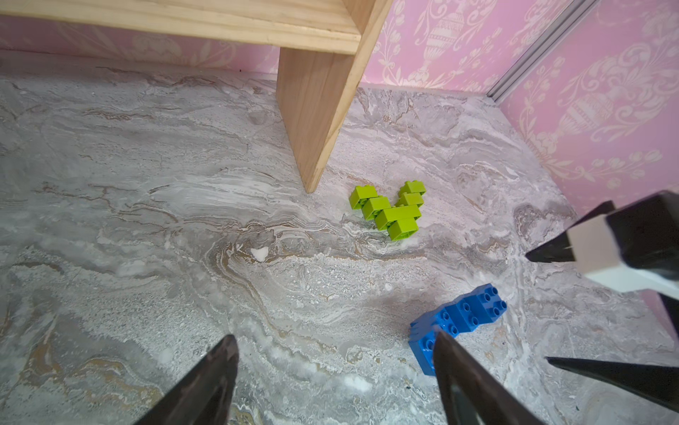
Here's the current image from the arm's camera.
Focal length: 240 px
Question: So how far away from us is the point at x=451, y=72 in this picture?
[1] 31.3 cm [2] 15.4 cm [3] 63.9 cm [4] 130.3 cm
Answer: 3

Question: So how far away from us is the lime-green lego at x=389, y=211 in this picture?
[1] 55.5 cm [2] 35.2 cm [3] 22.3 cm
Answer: 2

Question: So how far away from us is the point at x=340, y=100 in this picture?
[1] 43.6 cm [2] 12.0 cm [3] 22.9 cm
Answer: 3

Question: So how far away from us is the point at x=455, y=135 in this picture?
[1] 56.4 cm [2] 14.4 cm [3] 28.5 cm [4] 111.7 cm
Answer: 1

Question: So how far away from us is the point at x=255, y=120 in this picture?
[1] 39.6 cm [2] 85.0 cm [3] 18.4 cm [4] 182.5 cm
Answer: 1

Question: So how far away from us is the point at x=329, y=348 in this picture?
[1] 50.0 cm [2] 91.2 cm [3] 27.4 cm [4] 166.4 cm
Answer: 3

